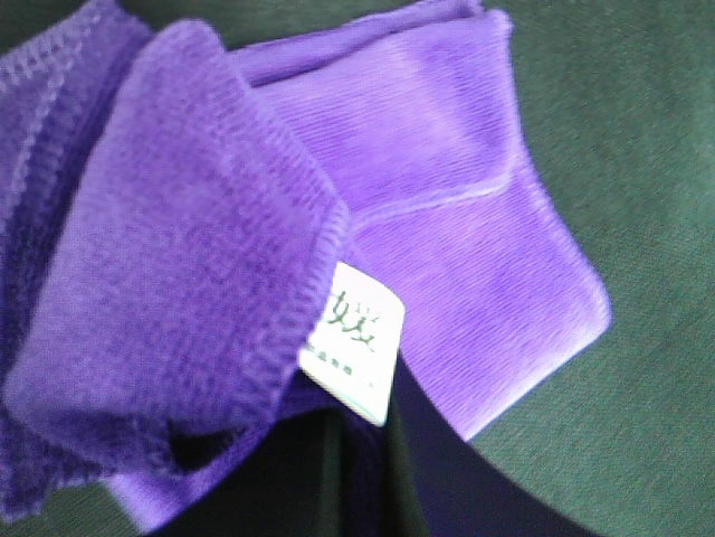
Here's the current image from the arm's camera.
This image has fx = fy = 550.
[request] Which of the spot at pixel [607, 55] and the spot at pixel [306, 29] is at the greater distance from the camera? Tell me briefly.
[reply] The spot at pixel [607, 55] sits farther back.
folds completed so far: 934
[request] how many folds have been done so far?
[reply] 934 folds
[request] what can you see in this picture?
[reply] a crumpled purple cloth with a white tag, and a dark blurry shape at the bottom edge.
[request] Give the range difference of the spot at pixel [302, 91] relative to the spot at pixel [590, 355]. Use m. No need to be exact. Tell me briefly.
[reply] Just about -0.07 metres.
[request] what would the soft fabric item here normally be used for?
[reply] wiping or drying things
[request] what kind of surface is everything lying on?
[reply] a dark green surface
